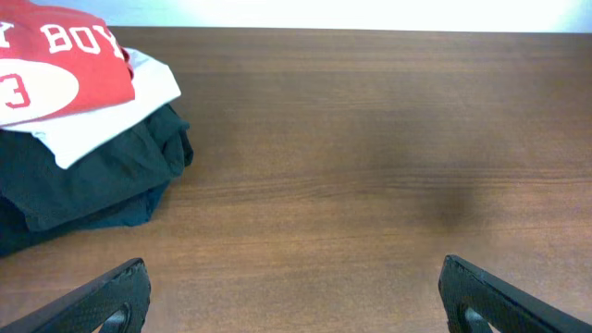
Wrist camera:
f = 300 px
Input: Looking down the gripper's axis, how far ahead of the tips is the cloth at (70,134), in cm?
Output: 19.7 centimeters
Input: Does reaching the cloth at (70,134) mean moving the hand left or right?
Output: left
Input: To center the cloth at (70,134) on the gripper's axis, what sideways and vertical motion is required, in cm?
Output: 21.6 centimeters to the left / 2.5 centimeters down
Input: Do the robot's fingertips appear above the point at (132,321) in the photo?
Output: yes
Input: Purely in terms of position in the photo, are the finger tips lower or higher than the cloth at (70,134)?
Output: lower
